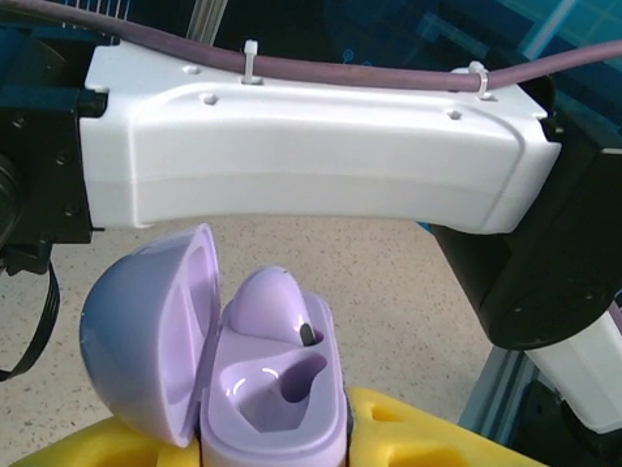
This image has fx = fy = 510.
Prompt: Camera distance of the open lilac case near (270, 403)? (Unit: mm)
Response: 75 millimeters

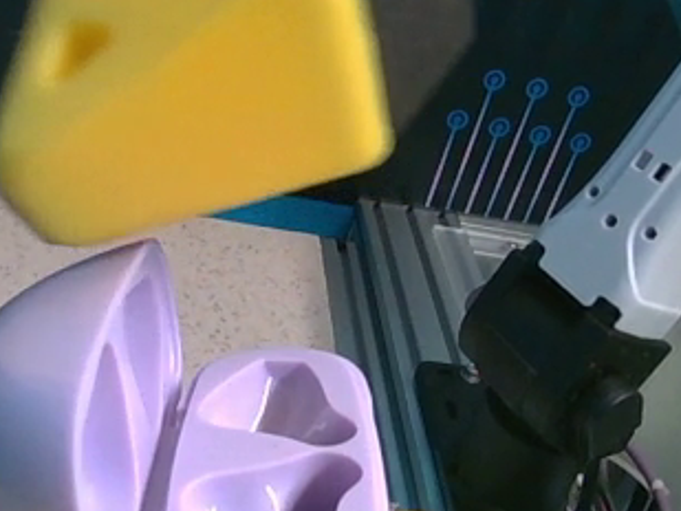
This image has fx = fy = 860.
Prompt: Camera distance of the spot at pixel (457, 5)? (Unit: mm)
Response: 110 millimeters

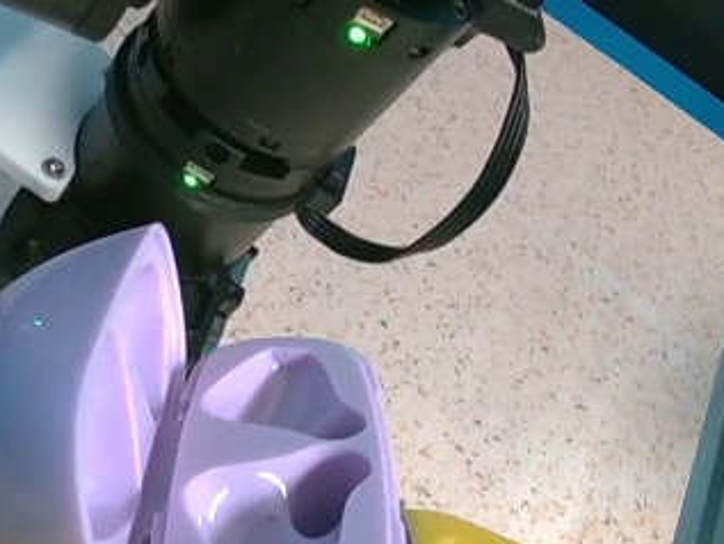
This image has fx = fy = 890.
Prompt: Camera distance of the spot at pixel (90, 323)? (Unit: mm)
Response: 68 millimeters

